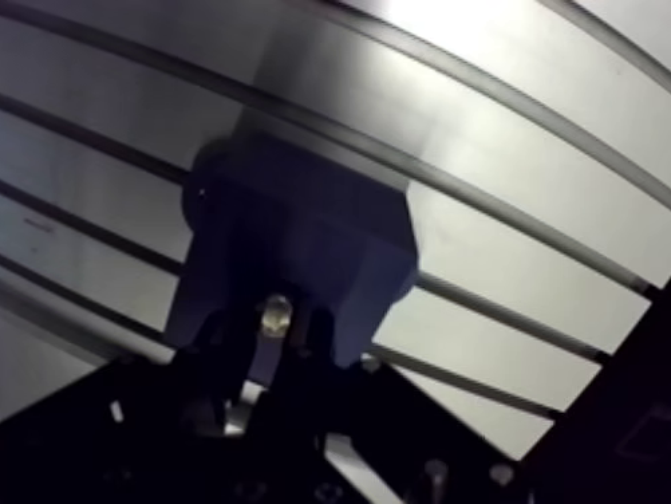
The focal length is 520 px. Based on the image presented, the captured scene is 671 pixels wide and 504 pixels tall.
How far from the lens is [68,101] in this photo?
227 millimetres

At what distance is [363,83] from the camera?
0.711ft

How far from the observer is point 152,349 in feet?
0.963

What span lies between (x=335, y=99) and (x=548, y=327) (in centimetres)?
17.3

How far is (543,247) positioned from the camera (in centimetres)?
24.4

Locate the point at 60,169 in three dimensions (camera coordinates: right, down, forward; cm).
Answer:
(-14.7, -4.4, 24.4)

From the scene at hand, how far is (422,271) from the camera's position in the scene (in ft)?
0.853

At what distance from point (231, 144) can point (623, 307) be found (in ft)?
0.742

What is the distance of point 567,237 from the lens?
248 mm

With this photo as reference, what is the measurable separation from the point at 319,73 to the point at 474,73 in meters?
0.070

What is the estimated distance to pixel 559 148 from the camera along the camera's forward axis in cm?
22.1

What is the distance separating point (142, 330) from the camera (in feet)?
0.954

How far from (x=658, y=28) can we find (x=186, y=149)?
0.232 metres

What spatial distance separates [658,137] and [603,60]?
0.049 m

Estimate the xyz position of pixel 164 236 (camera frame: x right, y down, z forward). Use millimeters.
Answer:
(-89, -8, 257)

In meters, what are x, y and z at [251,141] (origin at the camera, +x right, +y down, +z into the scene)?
(-0.037, -0.048, 0.219)

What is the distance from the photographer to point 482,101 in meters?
0.215

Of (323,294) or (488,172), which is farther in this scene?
(488,172)

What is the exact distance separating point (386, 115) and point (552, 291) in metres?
0.127

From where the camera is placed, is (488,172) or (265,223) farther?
(488,172)

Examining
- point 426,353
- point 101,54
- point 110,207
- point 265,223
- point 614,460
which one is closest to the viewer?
point 265,223

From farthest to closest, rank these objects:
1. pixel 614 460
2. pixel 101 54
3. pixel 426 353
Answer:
pixel 614 460
pixel 426 353
pixel 101 54
